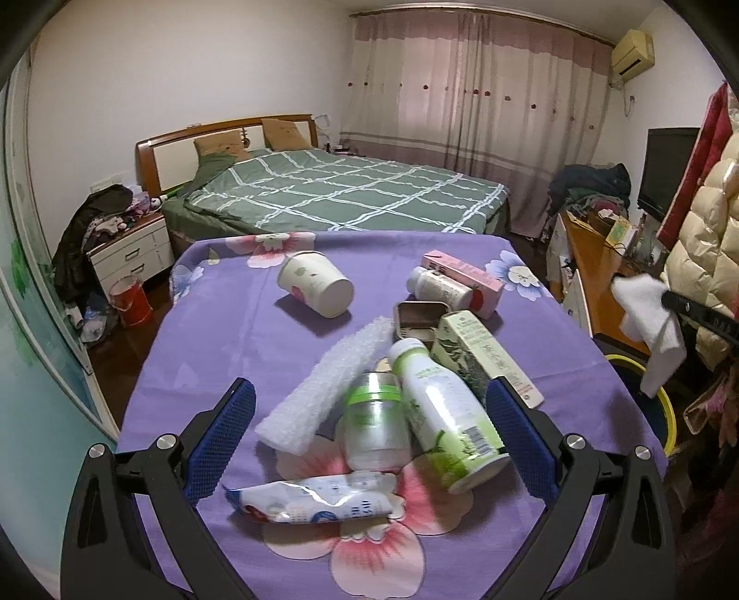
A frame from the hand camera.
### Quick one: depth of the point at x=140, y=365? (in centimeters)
111 cm

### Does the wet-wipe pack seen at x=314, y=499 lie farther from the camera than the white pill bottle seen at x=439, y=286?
no

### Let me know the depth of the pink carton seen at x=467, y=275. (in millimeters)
363 mm

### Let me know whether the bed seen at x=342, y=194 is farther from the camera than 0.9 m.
yes

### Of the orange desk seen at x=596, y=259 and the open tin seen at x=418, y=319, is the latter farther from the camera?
no

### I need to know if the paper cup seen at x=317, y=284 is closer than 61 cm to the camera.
yes

